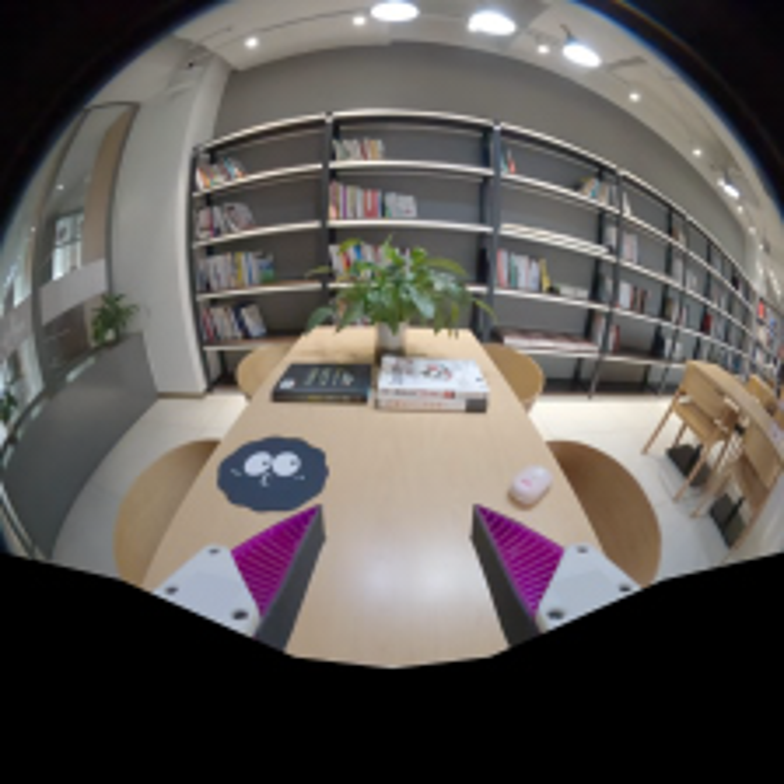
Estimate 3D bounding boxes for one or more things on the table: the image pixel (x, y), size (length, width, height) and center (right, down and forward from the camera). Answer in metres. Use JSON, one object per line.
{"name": "pink computer mouse", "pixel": [530, 488], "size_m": [0.084, 0.056, 0.033], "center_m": [0.238, 0.162, 0.468]}

